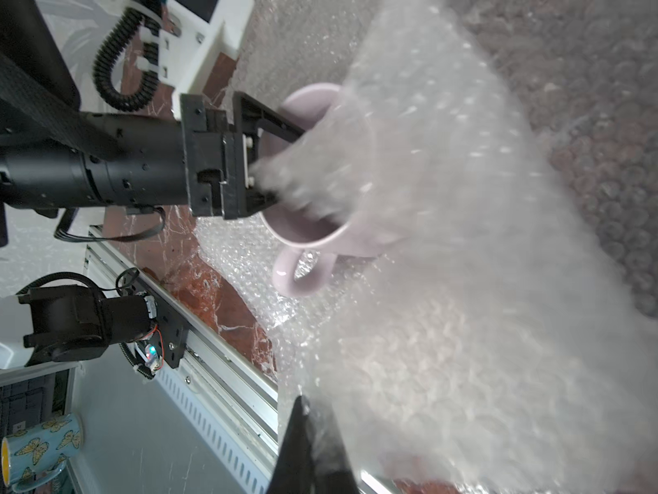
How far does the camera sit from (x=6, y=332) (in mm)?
261

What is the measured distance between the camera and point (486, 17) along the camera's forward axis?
19.9 centimetres

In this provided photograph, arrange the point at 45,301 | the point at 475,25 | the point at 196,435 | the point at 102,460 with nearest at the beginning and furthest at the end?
the point at 475,25
the point at 45,301
the point at 196,435
the point at 102,460

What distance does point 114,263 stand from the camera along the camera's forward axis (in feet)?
1.678

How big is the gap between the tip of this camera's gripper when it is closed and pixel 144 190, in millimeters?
161

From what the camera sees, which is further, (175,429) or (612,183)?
(175,429)

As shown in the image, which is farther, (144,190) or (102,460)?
(102,460)

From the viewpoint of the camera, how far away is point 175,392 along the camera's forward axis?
1.277ft

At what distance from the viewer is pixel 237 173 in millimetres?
156

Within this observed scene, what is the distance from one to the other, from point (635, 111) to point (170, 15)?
275 mm

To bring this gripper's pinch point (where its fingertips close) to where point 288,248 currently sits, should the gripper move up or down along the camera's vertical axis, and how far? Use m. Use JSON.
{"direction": "up", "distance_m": 0.050}

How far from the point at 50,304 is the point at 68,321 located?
1.05 inches

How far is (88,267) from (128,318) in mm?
333

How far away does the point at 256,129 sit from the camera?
16.0 centimetres

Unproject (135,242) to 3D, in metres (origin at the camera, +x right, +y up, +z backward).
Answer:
(-0.345, 0.007, -0.469)

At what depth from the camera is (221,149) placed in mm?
158

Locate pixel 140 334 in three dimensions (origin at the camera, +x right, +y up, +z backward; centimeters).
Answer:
(-28.1, -12.0, -39.1)

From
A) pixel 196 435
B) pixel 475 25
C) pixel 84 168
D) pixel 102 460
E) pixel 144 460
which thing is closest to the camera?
pixel 84 168

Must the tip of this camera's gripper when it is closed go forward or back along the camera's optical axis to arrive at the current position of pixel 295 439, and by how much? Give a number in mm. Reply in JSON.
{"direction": "back", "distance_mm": 22}

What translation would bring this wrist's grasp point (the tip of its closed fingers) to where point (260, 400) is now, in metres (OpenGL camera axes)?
(-0.072, -0.109, -0.210)

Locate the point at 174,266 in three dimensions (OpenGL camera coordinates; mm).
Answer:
(-234, -28, -401)

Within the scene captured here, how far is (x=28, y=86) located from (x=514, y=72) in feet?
0.869

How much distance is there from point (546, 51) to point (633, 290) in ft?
0.458

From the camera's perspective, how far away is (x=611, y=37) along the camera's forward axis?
0.169 meters

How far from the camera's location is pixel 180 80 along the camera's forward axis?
17.7 cm

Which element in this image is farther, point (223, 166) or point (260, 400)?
point (260, 400)

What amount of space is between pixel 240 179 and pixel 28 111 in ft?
0.314
